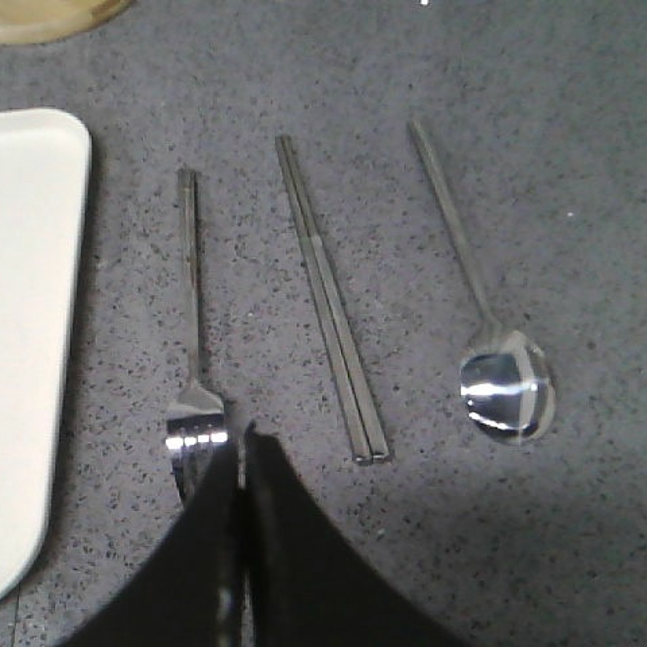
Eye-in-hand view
Moving straight along its axis, the tool tip reaches the level of the silver fork at (x=194, y=414) after 6 inches.
The gap between the jaw tips and the spoon is about 8 inches.
The lateral correction needed for the silver fork at (x=194, y=414) is to the left.
